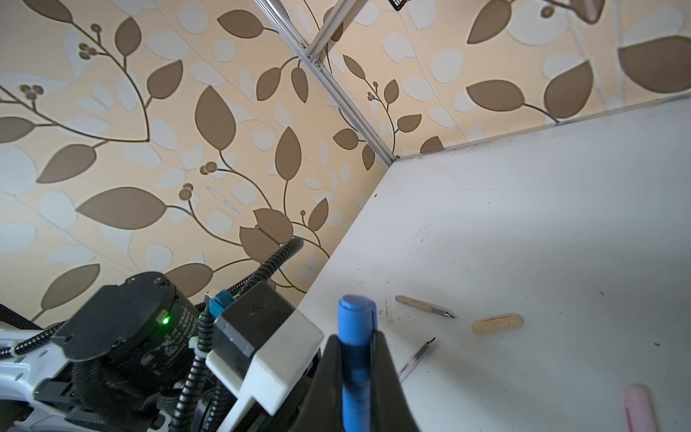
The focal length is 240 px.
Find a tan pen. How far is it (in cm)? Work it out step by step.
Location: (422, 305)
Edges: (395, 298), (454, 314)
Size in the image = √((454 - 395)² + (314 - 298)²) = 61 px
Actual size ≈ 10.8 cm
Distance = focal length · actual size / size in the image = 240 · 10.8 / 61 = 42.5 cm
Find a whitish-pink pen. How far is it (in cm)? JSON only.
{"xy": [415, 359], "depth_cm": 35.7}
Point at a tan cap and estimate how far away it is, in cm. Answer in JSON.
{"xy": [497, 323], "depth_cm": 31.0}
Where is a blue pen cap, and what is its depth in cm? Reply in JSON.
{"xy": [355, 325], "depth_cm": 8.7}
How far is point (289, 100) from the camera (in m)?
0.752
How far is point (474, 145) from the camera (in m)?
0.592
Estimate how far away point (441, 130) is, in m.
0.674
